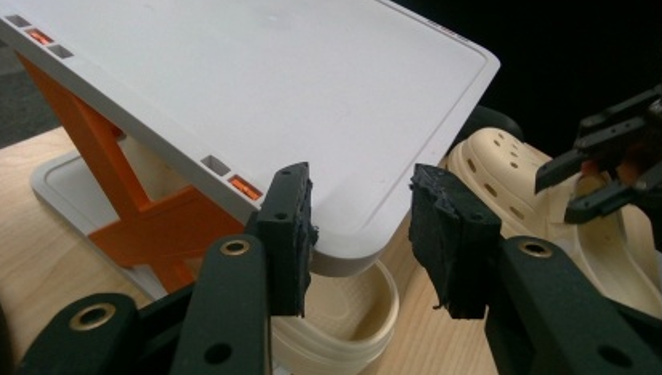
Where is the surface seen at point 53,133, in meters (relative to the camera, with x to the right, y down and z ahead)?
(-0.257, -0.050, 0.316)

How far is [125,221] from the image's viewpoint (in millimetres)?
187

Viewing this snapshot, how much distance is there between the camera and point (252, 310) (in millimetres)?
55

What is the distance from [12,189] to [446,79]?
337 mm

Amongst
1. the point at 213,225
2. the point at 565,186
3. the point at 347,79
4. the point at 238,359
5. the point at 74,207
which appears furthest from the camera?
the point at 565,186

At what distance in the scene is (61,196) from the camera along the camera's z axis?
0.888ft

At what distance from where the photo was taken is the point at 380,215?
0.127m

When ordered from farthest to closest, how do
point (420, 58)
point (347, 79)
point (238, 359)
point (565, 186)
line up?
1. point (565, 186)
2. point (420, 58)
3. point (347, 79)
4. point (238, 359)

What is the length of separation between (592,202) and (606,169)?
0.221 ft

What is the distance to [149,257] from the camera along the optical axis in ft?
0.645

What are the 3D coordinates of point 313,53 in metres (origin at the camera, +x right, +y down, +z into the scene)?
(-0.010, -0.076, 0.197)

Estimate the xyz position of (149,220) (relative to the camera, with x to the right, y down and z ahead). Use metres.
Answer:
(-0.088, 0.016, 0.168)

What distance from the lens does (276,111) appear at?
155 mm

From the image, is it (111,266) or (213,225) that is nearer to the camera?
(213,225)

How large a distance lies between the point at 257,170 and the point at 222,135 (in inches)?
0.89

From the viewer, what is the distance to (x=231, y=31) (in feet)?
0.623

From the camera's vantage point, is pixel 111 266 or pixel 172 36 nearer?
pixel 172 36

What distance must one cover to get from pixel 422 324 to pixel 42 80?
0.298 meters

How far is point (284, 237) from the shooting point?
0.241 feet

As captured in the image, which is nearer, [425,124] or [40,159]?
[425,124]

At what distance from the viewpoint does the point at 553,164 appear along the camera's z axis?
0.268 metres

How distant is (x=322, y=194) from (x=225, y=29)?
4.75 inches

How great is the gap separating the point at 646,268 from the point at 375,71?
43.9 cm
